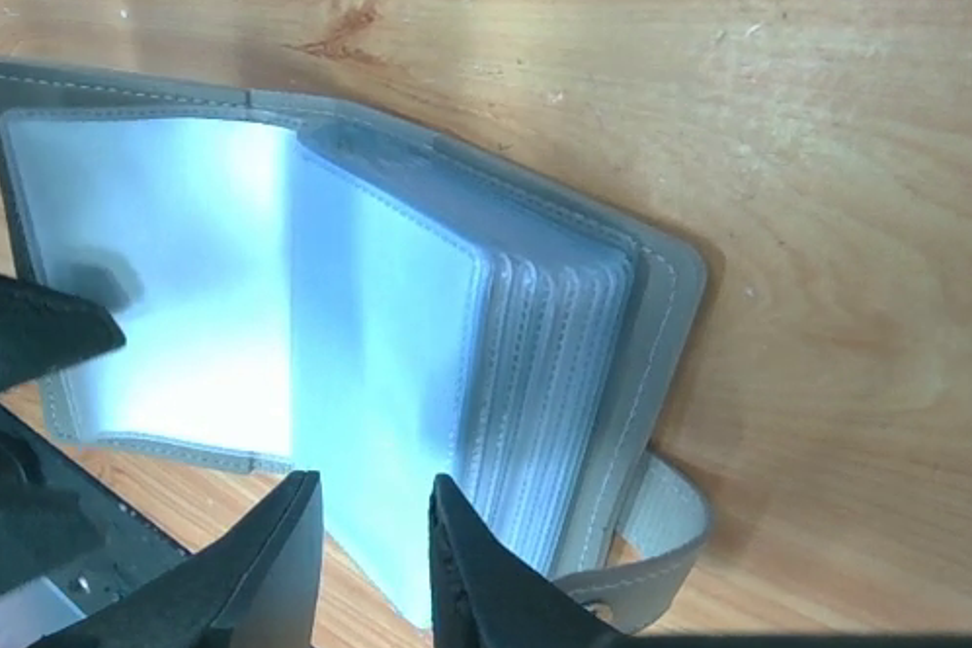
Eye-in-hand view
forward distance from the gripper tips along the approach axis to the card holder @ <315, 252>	0.050 metres
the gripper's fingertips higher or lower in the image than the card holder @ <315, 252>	lower
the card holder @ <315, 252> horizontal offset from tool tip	left: 0.012 metres
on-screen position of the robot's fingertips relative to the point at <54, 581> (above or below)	above
